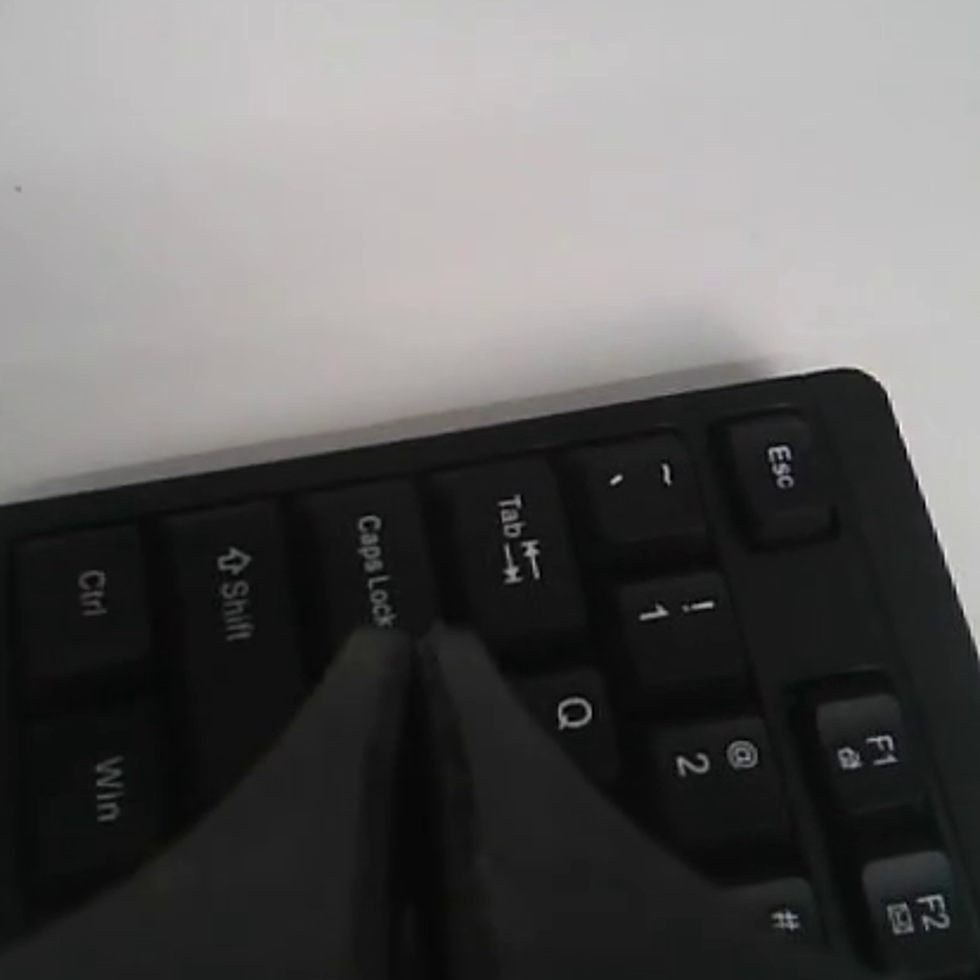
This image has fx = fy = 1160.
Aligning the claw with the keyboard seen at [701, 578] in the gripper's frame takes 3.8cm to the right and 0.4cm up.
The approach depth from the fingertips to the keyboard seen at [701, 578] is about 3.6cm.
